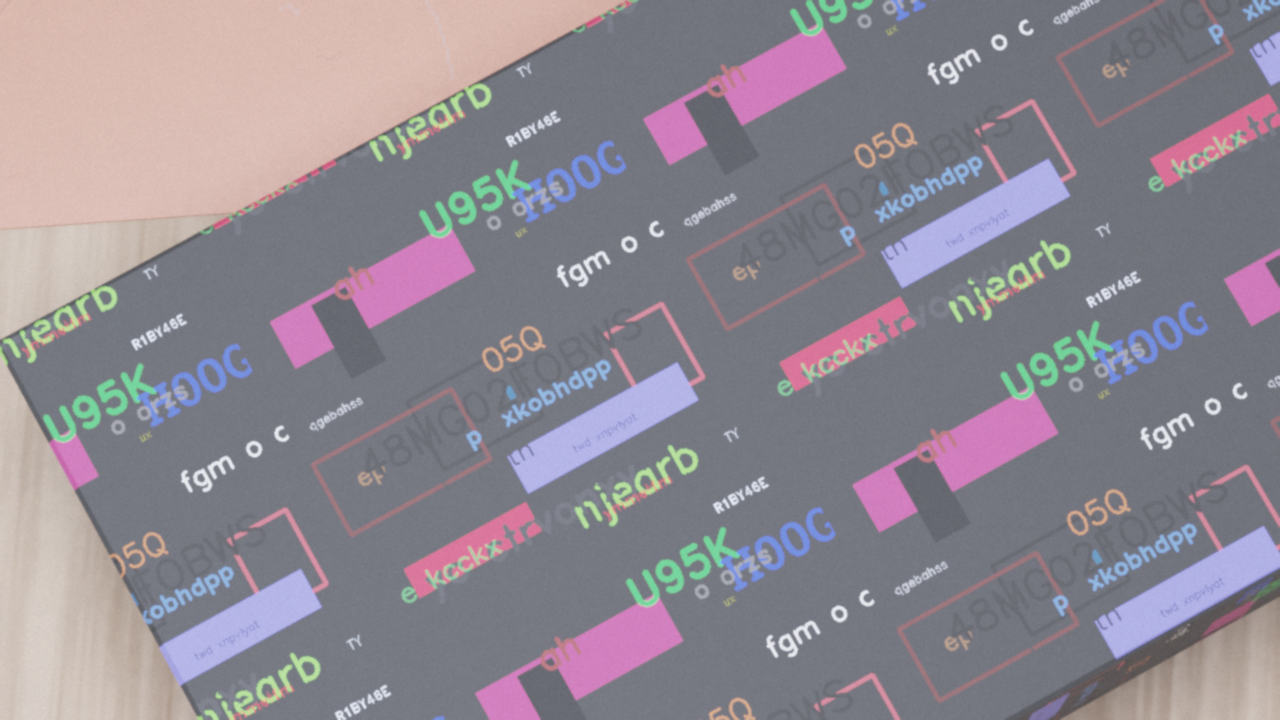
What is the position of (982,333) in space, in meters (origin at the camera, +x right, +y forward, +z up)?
(0.049, 0.720, 0.004)

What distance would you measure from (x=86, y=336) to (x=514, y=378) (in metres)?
0.061

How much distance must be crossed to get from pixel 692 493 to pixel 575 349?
26mm

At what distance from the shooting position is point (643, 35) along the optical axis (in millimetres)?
728

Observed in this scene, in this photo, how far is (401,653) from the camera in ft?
2.337

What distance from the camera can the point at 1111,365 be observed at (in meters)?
0.719

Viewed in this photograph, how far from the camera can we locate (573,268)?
0.722 meters

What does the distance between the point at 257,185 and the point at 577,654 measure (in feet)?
0.345

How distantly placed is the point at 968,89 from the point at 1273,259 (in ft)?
0.163

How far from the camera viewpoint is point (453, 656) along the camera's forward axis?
712 millimetres

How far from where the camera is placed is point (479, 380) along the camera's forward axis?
0.719m

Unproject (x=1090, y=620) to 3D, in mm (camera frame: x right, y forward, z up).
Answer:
(63, 713, -37)

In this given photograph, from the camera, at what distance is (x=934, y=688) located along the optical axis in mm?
711

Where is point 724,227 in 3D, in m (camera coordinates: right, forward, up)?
(0.012, 0.723, 0.019)

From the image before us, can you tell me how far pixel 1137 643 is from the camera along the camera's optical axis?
71.2 cm

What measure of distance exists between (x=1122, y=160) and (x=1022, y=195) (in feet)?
0.050

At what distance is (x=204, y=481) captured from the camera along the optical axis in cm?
71.7

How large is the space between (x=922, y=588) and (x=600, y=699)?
4.8 cm
